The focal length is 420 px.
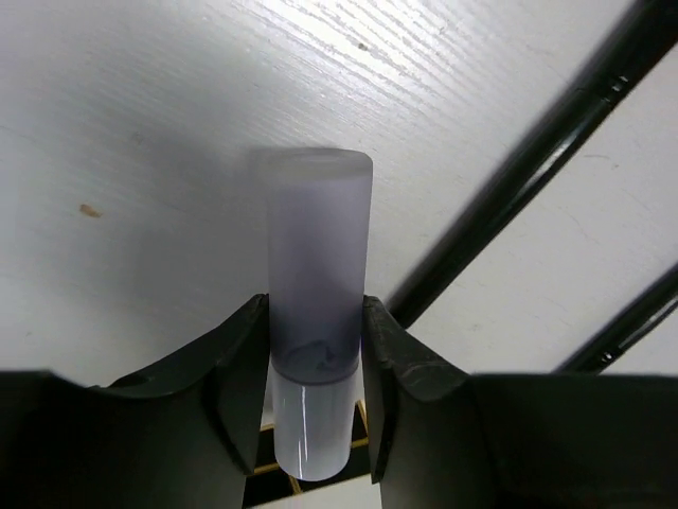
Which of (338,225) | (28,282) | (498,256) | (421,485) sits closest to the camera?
(421,485)

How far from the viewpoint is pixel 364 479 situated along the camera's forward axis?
217 millimetres

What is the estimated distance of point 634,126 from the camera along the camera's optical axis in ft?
0.507

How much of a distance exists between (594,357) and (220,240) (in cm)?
18.2

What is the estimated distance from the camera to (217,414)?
7.8cm

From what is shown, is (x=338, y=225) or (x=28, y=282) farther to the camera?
(x=28, y=282)

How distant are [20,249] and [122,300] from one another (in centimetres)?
3.5

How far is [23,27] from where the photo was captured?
11.1cm

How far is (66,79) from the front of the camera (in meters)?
0.118

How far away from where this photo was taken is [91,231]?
138mm

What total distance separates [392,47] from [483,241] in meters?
0.075

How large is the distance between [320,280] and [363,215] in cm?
2.4

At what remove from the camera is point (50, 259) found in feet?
0.457

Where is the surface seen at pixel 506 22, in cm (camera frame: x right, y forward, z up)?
(5.6, 13.1, 7.5)

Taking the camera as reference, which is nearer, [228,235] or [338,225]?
[338,225]

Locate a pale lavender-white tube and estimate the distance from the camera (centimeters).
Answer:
[316,265], 12.3 centimeters

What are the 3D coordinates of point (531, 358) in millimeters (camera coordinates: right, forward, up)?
(97, 199, -48)

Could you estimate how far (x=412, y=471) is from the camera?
0.214 ft
